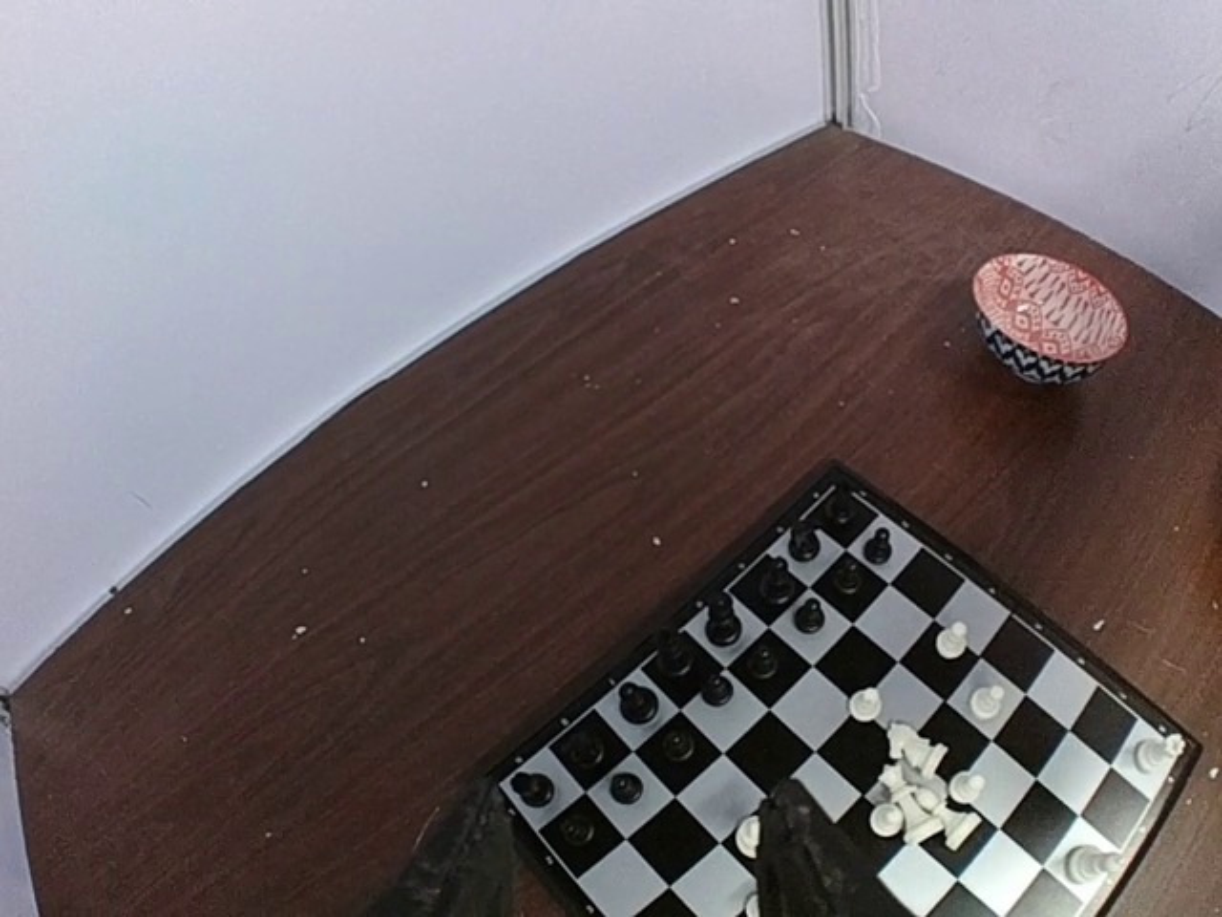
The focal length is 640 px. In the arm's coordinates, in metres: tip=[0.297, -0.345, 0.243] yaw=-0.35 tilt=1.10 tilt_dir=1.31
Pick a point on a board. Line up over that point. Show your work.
Board: pixel (659, 854)
Spot straight below the gripper: (714, 876)
Error right in the picture: about -0.026 m
Error up in the picture: about 0.012 m
Picture right, in the arm's axes = (cos(yaw), sin(yaw)) = (cos(-0.35), sin(-0.35)) = (0.939, -0.343)
Picture up, in the arm's axes = (-sin(yaw), cos(yaw)) = (0.343, 0.939)
Move = error right * picture right + error up * picture up = -0.026 * (0.939, -0.343) + 0.012 * (0.343, 0.939) = (-0.020, 0.020) m
Target = tip + move = (0.297, -0.345) + (-0.020, 0.020) = (0.277, -0.325) m
Distance to move = sqrt((-0.020)^2 + 0.020^2) = 0.028 m
Lined up before the move (within 0.02 m)? 0.028 >= 0.02, so no
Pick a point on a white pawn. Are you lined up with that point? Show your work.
White pawn: pixel (951, 640)
Spot straight below the gripper: (714, 876)
Error right in the picture: about 0.127 m
Error up in the picture: about 0.101 m
Picture right, in the arm's axes = (cos(yaw), sin(yaw)) = (cos(-0.35), sin(-0.35)) = (0.939, -0.343)
Picture up, in the arm's axes = (-sin(yaw), cos(yaw)) = (0.343, 0.939)
Move = error right * picture right + error up * picture up = 0.127 * (0.939, -0.343) + 0.101 * (0.343, 0.939) = (0.154, 0.051) m
Target = tip + move = (0.297, -0.345) + (0.154, 0.051) = (0.451, -0.294) m
Distance to move = sqrt(0.154^2 + 0.051^2) = 0.162 m
Lined up (within 0.02 m)? 0.162 >= 0.02, so no
